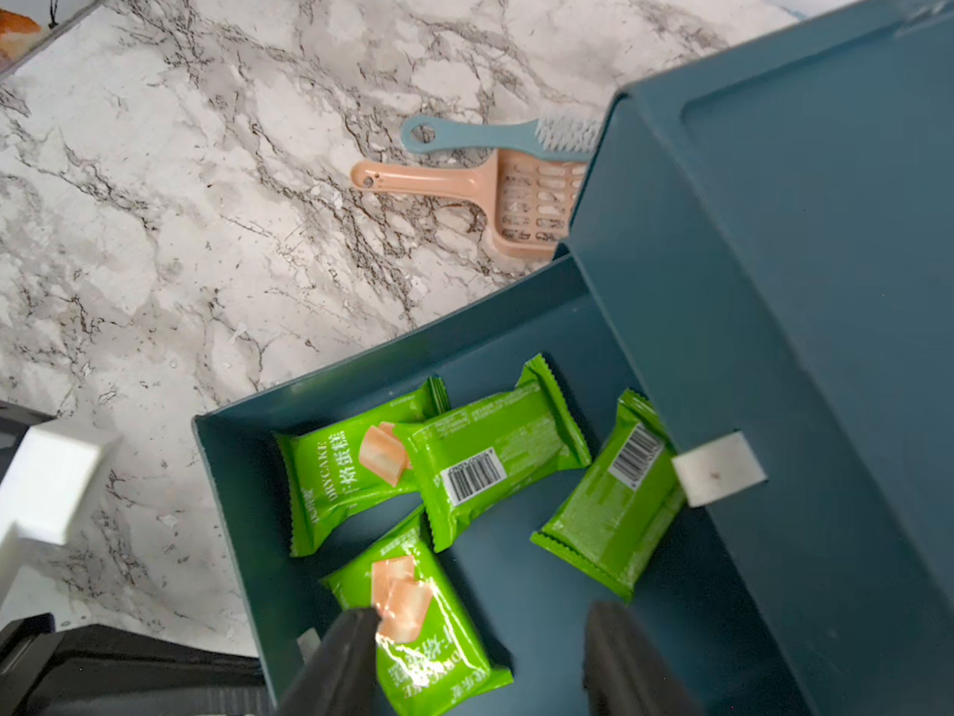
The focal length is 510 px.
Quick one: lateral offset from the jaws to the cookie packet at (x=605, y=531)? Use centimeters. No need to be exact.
Roughly 6 centimetres to the right.
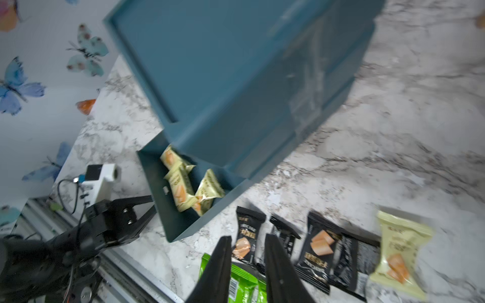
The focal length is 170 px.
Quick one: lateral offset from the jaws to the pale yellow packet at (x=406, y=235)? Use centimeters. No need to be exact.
Roughly 21 centimetres to the right.
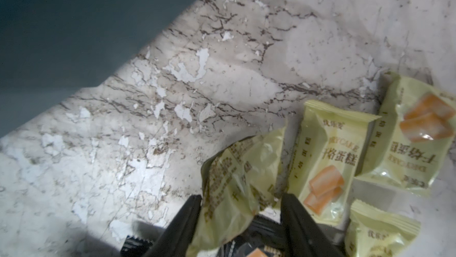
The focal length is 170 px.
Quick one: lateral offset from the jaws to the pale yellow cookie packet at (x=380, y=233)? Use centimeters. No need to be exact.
Roughly 10 centimetres to the right.
